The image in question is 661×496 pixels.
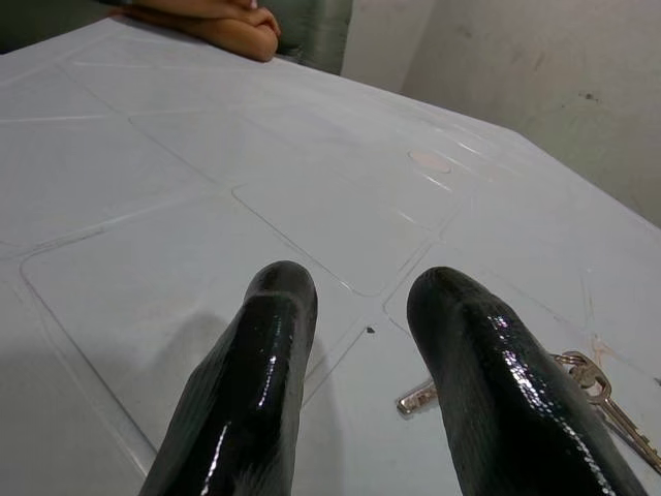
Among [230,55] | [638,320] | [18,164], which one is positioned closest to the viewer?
[18,164]

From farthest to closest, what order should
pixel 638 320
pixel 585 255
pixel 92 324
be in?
pixel 585 255 > pixel 638 320 > pixel 92 324

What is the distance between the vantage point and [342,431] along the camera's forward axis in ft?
0.432

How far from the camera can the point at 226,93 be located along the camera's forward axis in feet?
1.399

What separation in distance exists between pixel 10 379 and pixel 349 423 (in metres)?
0.096

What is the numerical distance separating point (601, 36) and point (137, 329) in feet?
3.841

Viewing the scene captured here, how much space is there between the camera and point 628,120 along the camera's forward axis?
0.885m

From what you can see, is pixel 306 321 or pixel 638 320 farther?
pixel 638 320

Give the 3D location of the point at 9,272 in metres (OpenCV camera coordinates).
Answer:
(-0.111, 0.009, 0.140)

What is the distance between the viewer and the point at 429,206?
0.334 meters

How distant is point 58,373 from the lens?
0.116 m

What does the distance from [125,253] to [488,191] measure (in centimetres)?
35.5

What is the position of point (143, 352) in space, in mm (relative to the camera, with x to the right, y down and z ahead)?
(-61, 34, 132)

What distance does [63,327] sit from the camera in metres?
0.129

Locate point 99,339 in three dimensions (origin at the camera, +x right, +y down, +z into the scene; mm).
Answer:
(-74, 29, 130)

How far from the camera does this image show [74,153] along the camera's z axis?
223 millimetres

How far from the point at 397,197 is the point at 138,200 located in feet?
0.618

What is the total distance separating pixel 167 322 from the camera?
0.478 ft

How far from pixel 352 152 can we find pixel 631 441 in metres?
0.294

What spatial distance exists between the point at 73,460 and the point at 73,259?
8.0 centimetres

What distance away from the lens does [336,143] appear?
40.1cm

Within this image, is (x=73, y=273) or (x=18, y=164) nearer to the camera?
(x=73, y=273)

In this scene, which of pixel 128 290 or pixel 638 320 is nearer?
pixel 128 290
